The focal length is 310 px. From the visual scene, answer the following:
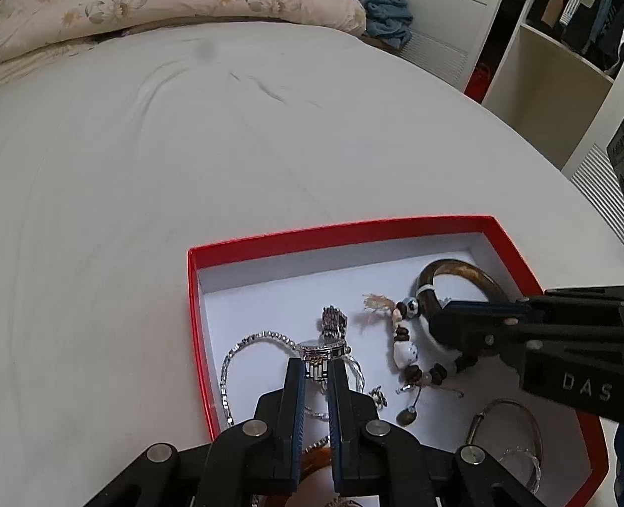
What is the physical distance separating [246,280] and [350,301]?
60 millimetres

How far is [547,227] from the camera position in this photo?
30.0 cm

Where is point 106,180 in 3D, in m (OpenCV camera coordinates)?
(-0.175, -0.067, 0.216)

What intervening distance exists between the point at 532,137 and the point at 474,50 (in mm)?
567

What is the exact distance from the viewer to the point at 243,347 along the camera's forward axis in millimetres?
147

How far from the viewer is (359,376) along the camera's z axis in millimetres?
146

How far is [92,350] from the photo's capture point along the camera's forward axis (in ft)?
0.42

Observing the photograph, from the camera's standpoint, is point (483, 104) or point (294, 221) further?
point (483, 104)

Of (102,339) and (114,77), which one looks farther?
(114,77)

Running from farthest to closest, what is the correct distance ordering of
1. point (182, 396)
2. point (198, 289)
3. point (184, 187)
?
point (184, 187)
point (198, 289)
point (182, 396)

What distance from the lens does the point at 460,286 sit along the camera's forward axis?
0.19 m

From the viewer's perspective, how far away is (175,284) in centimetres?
16.6

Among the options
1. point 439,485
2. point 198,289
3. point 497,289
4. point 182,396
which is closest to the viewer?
point 439,485

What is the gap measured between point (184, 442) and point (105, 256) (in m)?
0.13

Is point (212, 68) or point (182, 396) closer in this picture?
point (182, 396)

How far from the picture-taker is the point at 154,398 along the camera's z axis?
12.3cm

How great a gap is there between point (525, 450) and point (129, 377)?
0.759ft

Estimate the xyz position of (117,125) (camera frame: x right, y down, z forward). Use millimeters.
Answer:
(-221, -154, 279)

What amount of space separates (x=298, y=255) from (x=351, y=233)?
31 millimetres

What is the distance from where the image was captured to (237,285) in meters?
0.17

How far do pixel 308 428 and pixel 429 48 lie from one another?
1.64m

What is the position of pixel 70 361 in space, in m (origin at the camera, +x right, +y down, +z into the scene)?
(-0.133, 0.054, 0.121)

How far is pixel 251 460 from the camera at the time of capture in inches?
2.52
